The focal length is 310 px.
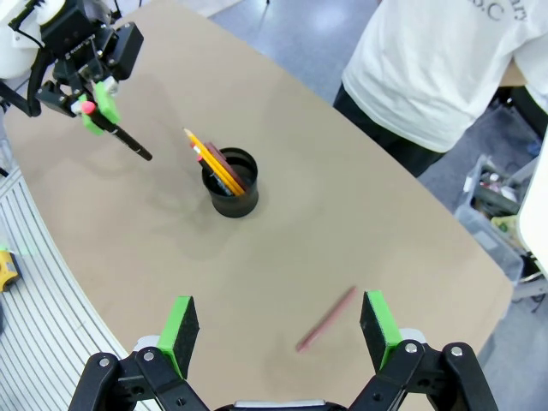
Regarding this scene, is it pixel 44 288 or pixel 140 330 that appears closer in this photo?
pixel 140 330

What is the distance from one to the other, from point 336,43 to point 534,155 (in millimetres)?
1699

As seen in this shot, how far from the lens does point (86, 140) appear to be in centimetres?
57.0

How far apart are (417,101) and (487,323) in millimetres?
482

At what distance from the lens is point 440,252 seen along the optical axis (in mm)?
520

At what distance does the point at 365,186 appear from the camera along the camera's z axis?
555 mm

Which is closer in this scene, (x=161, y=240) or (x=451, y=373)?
(x=451, y=373)

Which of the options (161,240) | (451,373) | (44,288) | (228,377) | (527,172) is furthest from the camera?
(527,172)

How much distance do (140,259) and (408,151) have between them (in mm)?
697

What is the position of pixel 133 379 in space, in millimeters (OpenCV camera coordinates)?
(-46, 54, 84)

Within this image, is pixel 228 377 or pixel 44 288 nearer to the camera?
pixel 228 377

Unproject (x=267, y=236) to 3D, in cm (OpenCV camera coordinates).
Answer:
(-1.1, 4.0, 52.1)

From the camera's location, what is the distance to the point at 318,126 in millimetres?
593

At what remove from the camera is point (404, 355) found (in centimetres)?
8.8

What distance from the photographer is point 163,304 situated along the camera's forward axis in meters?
0.48

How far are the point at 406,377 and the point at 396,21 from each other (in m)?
0.63

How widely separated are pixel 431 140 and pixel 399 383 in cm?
73.9

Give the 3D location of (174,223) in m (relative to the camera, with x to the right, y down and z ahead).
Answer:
(-0.173, 0.019, 0.521)

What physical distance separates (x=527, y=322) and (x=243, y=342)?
75.85 inches

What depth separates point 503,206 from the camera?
1318 millimetres

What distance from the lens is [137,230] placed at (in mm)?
514

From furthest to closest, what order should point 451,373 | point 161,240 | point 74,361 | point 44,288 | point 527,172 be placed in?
point 527,172
point 44,288
point 74,361
point 161,240
point 451,373

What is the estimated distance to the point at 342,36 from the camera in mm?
2000
